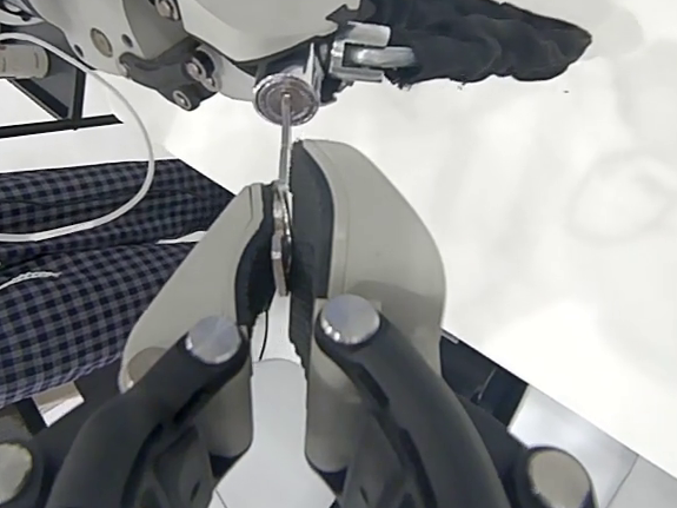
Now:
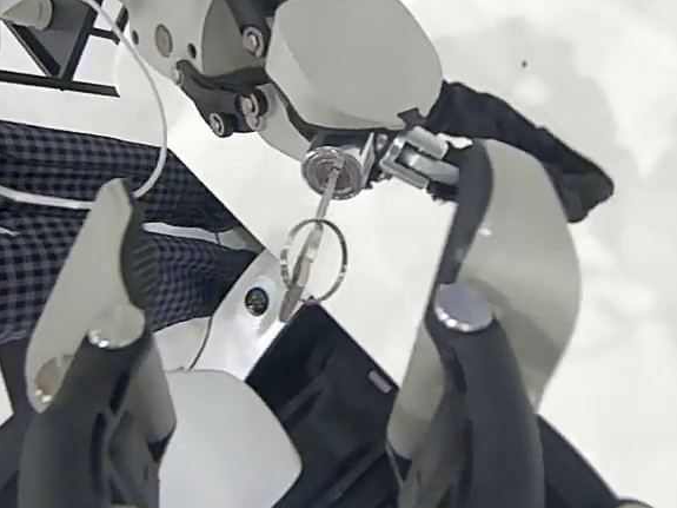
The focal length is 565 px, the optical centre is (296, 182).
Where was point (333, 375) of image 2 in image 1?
hidden
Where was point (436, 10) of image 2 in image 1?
out of view
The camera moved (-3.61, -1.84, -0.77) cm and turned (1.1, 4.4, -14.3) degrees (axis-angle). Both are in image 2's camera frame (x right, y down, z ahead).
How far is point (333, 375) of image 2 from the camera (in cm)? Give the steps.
Same point in image 1: hidden, so can't triangulate
Depth ≈ 93.5 cm
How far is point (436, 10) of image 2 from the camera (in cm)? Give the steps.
Same point in image 1: out of view, so can't triangulate
Depth ≈ 50.1 cm
